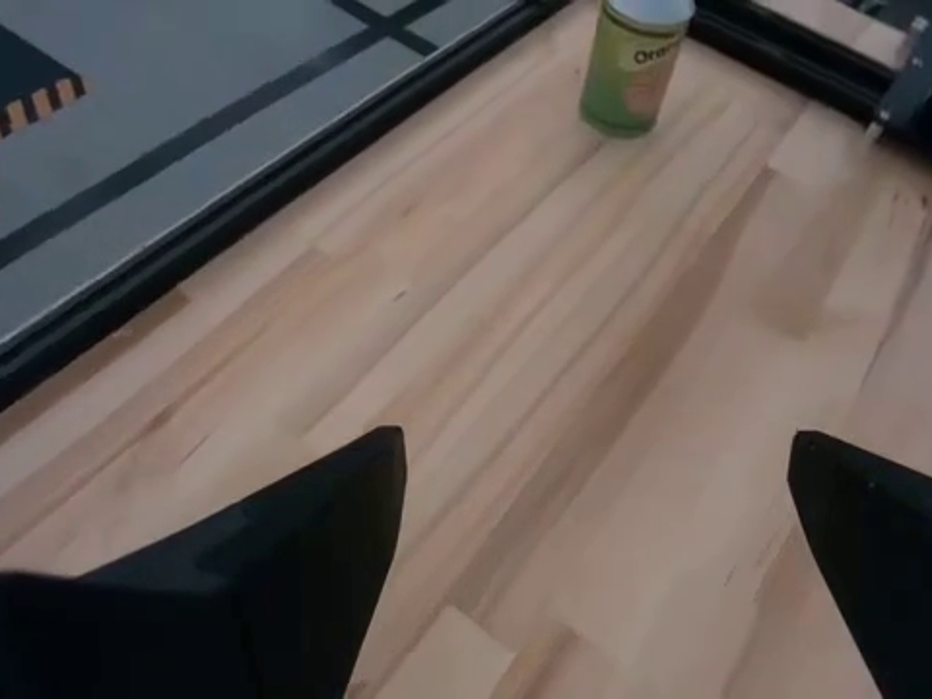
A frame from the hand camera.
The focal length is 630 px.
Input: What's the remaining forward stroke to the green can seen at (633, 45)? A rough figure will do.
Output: Still 0.41 m.
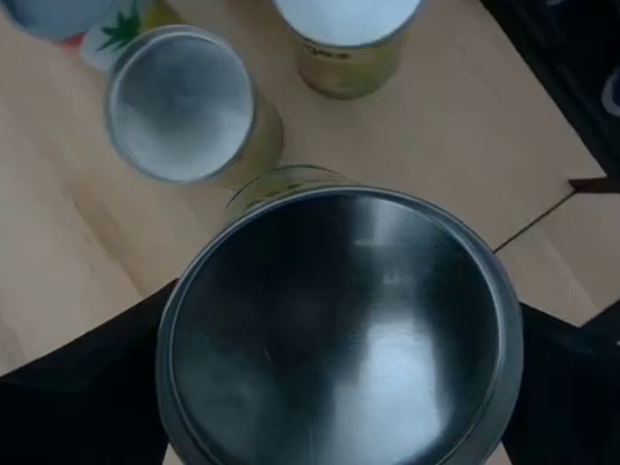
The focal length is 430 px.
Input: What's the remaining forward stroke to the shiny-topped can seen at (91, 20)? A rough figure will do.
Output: Still 0.13 m.
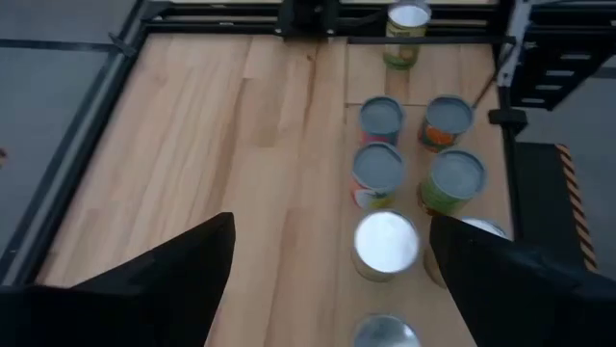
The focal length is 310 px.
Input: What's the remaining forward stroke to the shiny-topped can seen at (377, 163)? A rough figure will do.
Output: Still 0.27 m.
